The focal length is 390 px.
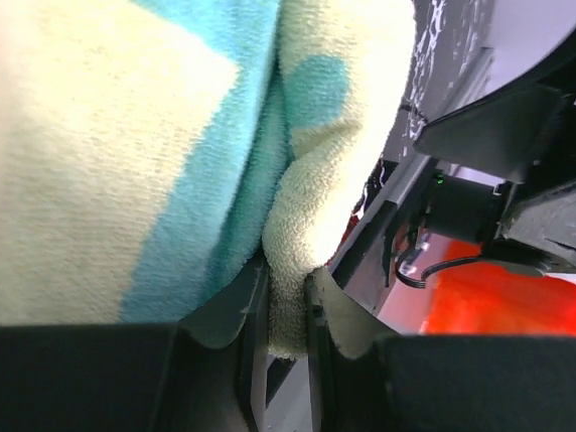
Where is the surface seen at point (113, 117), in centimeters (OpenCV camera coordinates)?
(-3.7, -2.1, 8.4)

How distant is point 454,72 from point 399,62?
1.035 ft

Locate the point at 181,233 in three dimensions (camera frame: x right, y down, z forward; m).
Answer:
(-0.028, 0.005, 0.106)

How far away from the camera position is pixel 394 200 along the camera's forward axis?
34.5 cm

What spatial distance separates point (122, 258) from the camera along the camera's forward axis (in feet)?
0.311

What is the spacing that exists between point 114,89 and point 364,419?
7.8 cm

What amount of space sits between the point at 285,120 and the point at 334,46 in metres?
0.027

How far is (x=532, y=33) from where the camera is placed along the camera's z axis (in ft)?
1.712

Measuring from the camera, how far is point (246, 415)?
68 mm

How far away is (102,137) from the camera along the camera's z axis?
8.3cm

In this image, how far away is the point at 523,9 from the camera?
506 millimetres

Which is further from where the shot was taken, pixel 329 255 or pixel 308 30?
pixel 329 255

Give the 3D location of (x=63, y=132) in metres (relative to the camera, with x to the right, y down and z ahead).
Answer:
(-0.044, -0.016, 0.076)

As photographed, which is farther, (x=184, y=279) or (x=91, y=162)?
(x=184, y=279)

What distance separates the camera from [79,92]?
0.253 feet

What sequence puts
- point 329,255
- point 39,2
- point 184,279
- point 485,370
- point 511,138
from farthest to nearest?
1. point 511,138
2. point 329,255
3. point 184,279
4. point 39,2
5. point 485,370

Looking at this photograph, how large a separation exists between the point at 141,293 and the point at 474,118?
18.2 centimetres

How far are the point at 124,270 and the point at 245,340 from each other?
42mm

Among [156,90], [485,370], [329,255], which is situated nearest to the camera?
[485,370]

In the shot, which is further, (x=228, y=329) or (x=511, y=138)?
(x=511, y=138)

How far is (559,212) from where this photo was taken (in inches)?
5.37

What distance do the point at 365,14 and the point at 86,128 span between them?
0.263ft

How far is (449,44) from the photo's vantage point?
0.345 m
